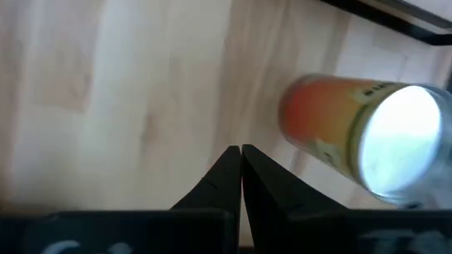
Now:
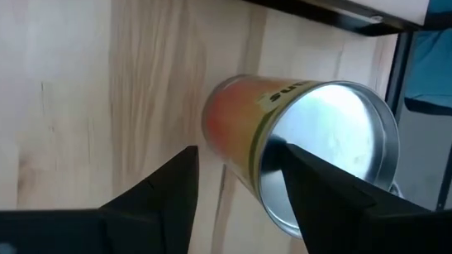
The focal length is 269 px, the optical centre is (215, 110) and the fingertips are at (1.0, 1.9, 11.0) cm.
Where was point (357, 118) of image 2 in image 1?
[430, 113]
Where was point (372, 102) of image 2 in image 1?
[447, 102]
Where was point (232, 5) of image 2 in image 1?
[324, 9]
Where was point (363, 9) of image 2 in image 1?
[441, 21]
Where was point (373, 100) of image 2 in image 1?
[449, 101]
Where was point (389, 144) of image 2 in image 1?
out of view
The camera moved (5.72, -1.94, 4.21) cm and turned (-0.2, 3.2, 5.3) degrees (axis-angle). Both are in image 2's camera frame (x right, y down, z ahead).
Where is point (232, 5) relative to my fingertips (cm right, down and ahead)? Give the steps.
In image 1: (324, 9)
Lens distortion: small
Corrected for the turn = (324, 9) rotated by (0.2, -3.2, -5.3) degrees = (297, 1)
Disparity in x = 297 − 232 = 65 px
Pixels from centre = 297 − 215 = 82 px
Depth = (focal length × move right − pixels from centre × move ahead) / disparity = (269 × 5.72 − 82 × 4.21) / 65 = (1538.68 − 345.22) / 65 = 1193.46 / 65 = 18.4 cm
Right of the camera = (x − centre x) × depth / focal length = (232 − 215) × 18.4 / 269 = 1.2 cm
Down from the camera = (y − centre y) × depth / focal length = (5 − 110) × 18.4 / 269 = -7.2 cm
Offset = (right, down, depth) − fingertips = (1.2, -7.2, 18.4) − (1.0, 1.9, 11.0) = (0.2, -9.1, 7.4) cm
Between the fingers? no
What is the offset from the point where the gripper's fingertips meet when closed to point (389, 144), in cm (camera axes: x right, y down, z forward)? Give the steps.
In image 1: out of view, so can't triangulate
Estimated depth ≈ 12.1 cm
Right of the camera = (x − centre x) × depth / focal length = (389 − 215) × 12.1 / 269 = 7.8 cm
Down from the camera = (y − centre y) × depth / focal length = (144 − 110) × 12.1 / 269 = 1.5 cm
Offset = (right, down, depth) − fingertips = (7.8, 1.5, 12.1) − (1.0, 1.9, 11.0) = (6.8, -0.4, 1.1) cm
Between the fingers? no
